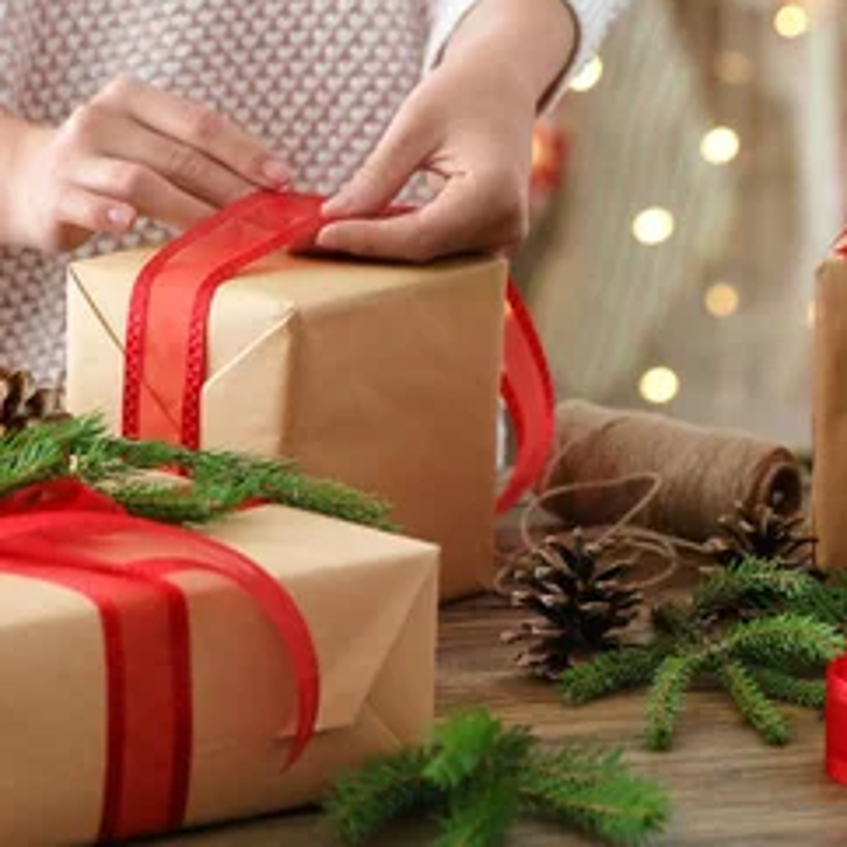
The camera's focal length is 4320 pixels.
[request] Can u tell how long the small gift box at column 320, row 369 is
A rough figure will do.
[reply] 20 cm
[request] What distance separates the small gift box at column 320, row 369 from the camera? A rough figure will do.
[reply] 166 cm
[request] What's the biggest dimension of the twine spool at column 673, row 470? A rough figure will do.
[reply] 11 cm
